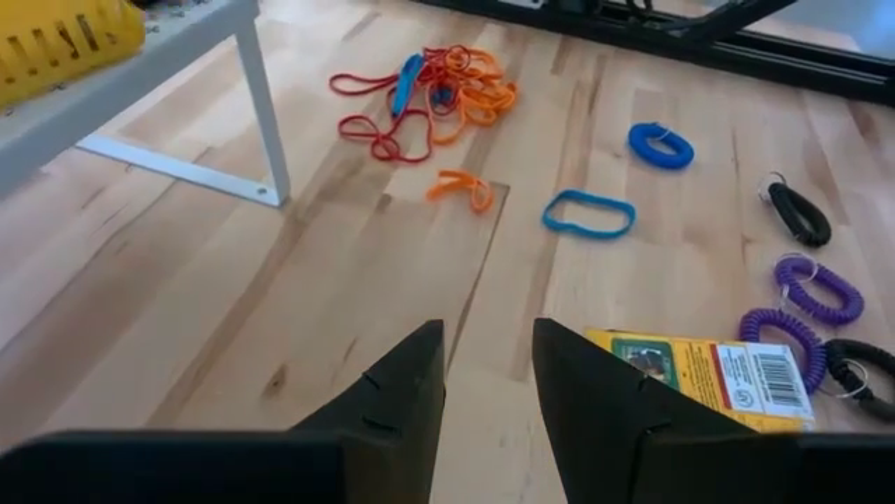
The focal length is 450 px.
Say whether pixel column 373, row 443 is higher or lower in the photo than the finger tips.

In the photo, pixel column 373, row 443 appears lower than the finger tips.

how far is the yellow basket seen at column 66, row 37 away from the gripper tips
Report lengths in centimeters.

About 17.2 cm straight-line.

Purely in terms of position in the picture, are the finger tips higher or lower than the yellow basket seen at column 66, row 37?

In the picture, the finger tips appear lower than the yellow basket seen at column 66, row 37.

